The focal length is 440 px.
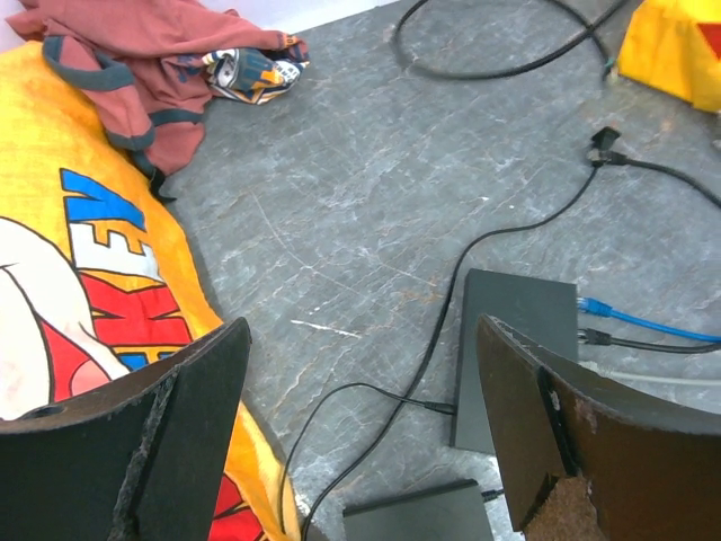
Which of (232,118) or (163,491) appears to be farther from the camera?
(232,118)

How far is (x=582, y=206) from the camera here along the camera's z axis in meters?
0.47

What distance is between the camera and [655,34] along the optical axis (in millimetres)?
484

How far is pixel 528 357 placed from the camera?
10.4 cm

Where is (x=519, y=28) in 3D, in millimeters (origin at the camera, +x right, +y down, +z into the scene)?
(202, -321, 578)

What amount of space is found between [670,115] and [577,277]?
0.847ft

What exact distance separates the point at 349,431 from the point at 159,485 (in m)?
0.31

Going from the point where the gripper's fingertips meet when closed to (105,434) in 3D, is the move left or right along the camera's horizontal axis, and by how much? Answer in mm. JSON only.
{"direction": "left", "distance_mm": 39}

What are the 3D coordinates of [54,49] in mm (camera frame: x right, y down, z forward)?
(-290, -207, 406)

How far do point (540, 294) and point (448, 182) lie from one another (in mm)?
158

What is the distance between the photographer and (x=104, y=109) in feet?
1.29

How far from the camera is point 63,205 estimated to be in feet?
1.02

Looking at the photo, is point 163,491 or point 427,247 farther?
point 427,247

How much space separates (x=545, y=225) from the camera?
17.97 inches

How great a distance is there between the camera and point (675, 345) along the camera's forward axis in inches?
15.95

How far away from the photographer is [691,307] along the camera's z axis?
1.378ft

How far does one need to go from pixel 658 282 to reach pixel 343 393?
1.069 ft

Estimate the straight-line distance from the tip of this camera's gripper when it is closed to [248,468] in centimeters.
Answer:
23.2

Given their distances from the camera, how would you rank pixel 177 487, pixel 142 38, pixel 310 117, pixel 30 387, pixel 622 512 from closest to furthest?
1. pixel 622 512
2. pixel 177 487
3. pixel 30 387
4. pixel 142 38
5. pixel 310 117

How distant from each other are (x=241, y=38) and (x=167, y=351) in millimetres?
339

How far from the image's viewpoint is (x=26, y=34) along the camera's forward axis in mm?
444

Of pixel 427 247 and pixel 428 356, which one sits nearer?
pixel 428 356

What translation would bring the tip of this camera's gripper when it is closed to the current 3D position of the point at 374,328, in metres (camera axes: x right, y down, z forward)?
(0.009, 0.034, 0.264)

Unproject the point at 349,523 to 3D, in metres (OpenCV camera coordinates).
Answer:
(-0.012, 0.181, 0.316)

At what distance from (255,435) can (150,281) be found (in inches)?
5.70

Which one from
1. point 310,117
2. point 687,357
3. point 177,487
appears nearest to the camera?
point 177,487

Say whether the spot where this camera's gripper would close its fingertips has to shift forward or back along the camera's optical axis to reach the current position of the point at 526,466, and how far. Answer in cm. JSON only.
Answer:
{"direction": "back", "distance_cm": 4.7}
